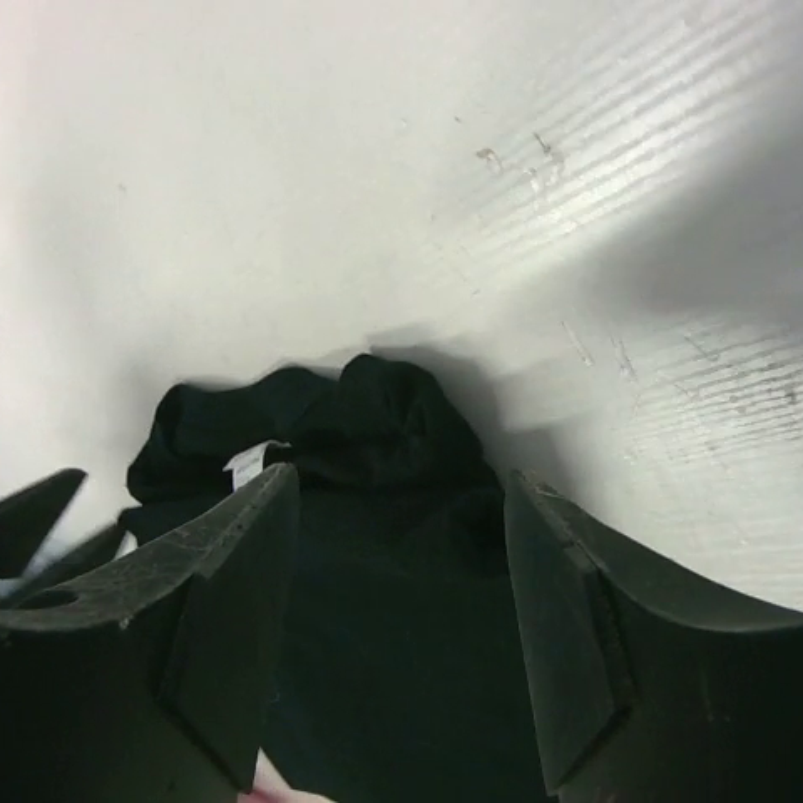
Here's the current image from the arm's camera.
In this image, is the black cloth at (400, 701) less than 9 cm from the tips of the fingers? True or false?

false

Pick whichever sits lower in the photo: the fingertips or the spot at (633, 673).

the spot at (633, 673)

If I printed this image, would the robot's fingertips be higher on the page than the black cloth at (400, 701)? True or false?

true

